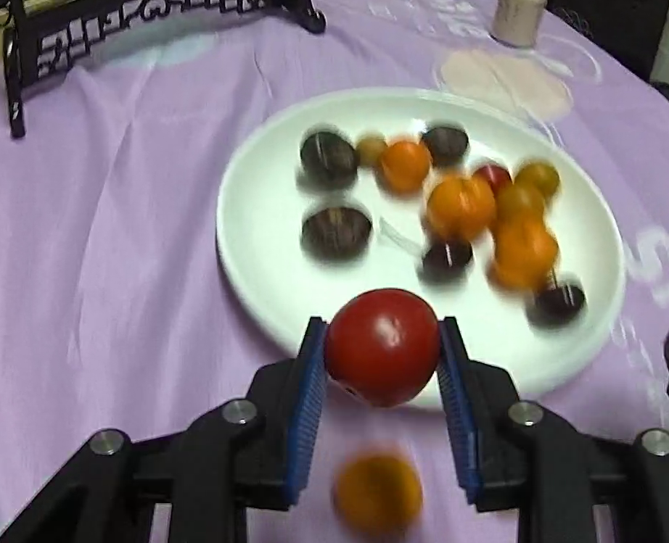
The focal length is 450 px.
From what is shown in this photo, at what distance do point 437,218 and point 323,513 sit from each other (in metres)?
0.179

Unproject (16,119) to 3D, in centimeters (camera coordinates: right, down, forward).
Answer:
(-32.0, -13.4, 33.9)

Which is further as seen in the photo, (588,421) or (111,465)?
(588,421)

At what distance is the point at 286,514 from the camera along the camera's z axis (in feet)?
0.592

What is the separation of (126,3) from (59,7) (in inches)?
3.23

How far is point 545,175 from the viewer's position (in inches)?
10.93

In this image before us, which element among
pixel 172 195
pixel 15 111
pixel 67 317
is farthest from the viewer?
pixel 15 111

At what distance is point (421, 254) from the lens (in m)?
0.250

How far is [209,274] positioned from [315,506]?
0.453 ft

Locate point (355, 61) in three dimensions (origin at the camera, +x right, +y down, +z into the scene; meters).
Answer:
(0.020, -0.227, 0.445)

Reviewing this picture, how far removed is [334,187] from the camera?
302 millimetres

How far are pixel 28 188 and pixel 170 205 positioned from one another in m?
0.143

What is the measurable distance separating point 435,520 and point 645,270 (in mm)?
236

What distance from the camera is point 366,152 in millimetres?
303

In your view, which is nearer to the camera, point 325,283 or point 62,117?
point 325,283

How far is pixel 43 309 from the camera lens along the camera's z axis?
0.772 feet

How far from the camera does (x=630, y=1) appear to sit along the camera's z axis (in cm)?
104.8

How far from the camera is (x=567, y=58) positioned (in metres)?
0.491

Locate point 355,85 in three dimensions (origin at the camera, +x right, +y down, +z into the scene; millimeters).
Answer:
(19, -181, 409)

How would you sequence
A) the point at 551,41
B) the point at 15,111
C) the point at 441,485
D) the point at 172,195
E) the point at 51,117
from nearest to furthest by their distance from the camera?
the point at 441,485 → the point at 172,195 → the point at 15,111 → the point at 51,117 → the point at 551,41

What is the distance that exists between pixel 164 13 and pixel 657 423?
59.6cm

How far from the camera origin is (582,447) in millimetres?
67

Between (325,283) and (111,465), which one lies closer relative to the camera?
(111,465)
